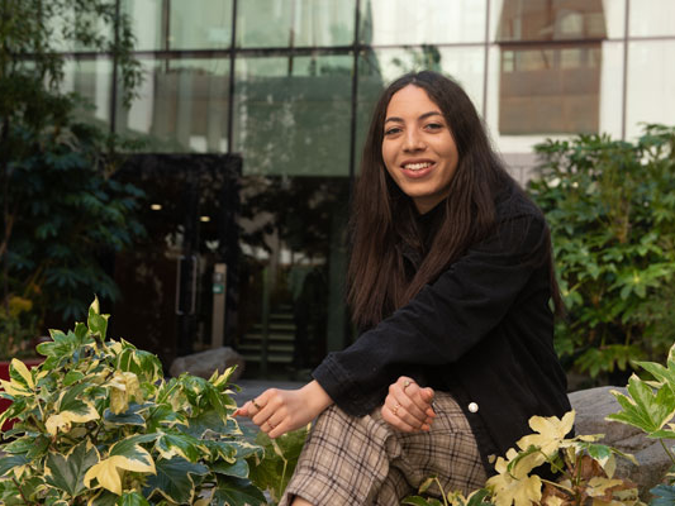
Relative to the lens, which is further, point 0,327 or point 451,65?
point 451,65

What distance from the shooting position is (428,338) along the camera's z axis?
5.94 feet

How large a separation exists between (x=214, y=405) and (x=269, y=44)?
8.67 metres

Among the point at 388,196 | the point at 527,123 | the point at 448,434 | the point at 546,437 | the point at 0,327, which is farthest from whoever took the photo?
the point at 527,123

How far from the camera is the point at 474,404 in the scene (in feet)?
6.05

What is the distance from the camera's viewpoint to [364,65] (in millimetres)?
9843

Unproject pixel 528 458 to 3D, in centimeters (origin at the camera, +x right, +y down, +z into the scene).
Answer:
(35, 38, 155)

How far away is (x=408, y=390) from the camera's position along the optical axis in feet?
5.45

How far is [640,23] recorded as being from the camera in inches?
374

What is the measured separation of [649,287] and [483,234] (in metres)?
6.09

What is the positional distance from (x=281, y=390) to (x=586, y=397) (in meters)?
1.83

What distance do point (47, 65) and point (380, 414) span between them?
6556 millimetres

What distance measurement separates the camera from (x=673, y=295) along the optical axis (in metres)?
6.86

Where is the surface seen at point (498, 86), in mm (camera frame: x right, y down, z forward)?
(1829, -1895, 9627)

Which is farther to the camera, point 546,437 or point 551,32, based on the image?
point 551,32

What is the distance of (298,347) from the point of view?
995cm

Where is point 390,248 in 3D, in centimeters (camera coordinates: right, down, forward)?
(14, -1, 227)

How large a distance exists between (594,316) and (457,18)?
4028 millimetres

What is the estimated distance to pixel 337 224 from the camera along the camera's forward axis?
9.89 metres

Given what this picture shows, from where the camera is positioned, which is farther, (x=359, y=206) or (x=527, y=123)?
(x=527, y=123)

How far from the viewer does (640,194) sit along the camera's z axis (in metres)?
7.74

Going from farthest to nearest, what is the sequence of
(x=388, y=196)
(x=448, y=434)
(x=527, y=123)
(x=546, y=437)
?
(x=527, y=123) > (x=388, y=196) > (x=448, y=434) > (x=546, y=437)

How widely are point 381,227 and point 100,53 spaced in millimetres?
8789
